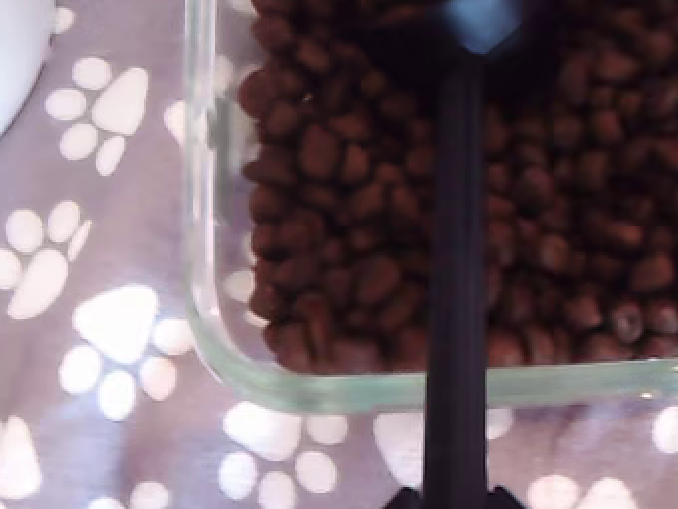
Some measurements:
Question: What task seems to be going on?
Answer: Scooping dry pet food

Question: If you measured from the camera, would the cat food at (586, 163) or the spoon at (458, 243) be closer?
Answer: the spoon

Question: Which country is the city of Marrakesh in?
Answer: Morocco

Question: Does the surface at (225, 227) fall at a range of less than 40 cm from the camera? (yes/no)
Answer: yes

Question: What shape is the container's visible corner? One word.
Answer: Rounded

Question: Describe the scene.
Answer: A clear glass container full of small brown pellets, which look like dry pet food, sits on a greyish surface with white paw prints. A black scoop or spoon with a long handle reaches over the pellets. Part of a white object shows at the upper left.

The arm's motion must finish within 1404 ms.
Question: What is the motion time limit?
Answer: 1404 ms

